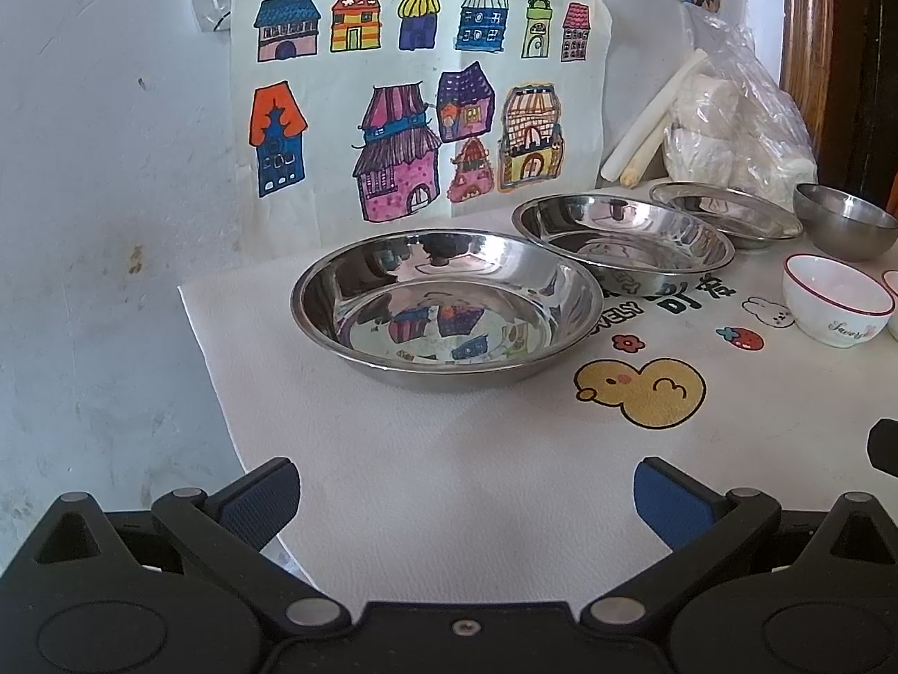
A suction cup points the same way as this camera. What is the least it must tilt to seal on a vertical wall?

approximately 32°

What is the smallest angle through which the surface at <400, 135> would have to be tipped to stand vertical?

approximately 1°

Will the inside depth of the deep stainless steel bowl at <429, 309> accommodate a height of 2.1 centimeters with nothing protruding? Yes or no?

yes

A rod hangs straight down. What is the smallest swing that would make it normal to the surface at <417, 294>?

approximately 12°

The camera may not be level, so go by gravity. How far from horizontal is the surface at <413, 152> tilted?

approximately 89°

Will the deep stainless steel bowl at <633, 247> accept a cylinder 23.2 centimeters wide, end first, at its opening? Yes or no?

no

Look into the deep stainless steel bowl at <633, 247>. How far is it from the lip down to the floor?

approximately 2.1 centimeters

